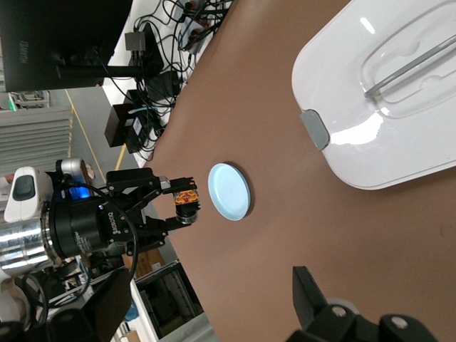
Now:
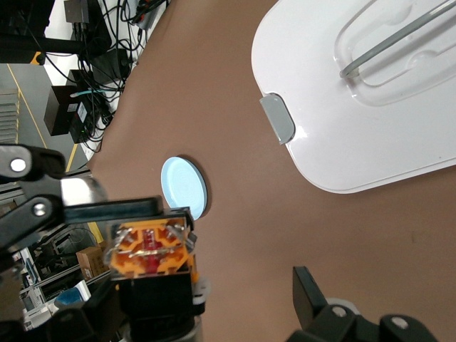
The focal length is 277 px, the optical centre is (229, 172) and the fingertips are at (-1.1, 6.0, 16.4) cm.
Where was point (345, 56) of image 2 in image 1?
[369, 81]
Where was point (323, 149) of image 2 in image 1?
[353, 153]
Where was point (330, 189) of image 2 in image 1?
[361, 186]
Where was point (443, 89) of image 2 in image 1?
[448, 104]
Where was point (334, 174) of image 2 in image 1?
[363, 174]
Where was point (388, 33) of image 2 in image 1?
[403, 62]
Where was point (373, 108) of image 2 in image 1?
[393, 120]
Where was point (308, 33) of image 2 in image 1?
[338, 63]
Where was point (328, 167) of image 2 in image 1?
[357, 167]
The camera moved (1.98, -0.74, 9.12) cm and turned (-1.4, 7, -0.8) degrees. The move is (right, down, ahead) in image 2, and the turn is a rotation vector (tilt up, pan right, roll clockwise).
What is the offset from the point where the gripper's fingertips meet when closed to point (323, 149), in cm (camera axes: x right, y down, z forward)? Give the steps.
Match in image 1: (353, 153)
Lens distortion: small
Corrected for the turn = (353, 153) rotated by (1.4, -7, 0.8) degrees = (315, 149)
Disparity in x = 315 - 323 = -8 px, too small to triangulate
Estimated depth: about 31.9 cm
Right of the camera = (x - centre x) * depth / focal length = (323 - 229) * 31.9 / 277 = 10.8 cm
Down from the camera = (y - centre y) * depth / focal length = (149 - 172) * 31.9 / 277 = -2.6 cm
Offset = (right, down, depth) - fingertips = (10.8, -2.6, 31.9) - (-1.1, 6.0, 16.4) = (11.9, -8.6, 15.5) cm
Would the fingertips close on that exact spot? no
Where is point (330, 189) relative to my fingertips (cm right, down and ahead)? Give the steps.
Match in image 1: (361, 186)
Lens distortion: small, but there's too little parallax to triangulate reliably
Estimated depth: about 32.5 cm
Right of the camera = (x - centre x) * depth / focal length = (330 - 229) * 32.5 / 277 = 11.9 cm
Down from the camera = (y - centre y) * depth / focal length = (189 - 172) * 32.5 / 277 = 2.0 cm
Offset = (right, down, depth) - fingertips = (11.9, 2.0, 32.5) - (-1.1, 6.0, 16.4) = (13.0, -4.0, 16.1) cm
Would the fingertips close on that exact spot? no
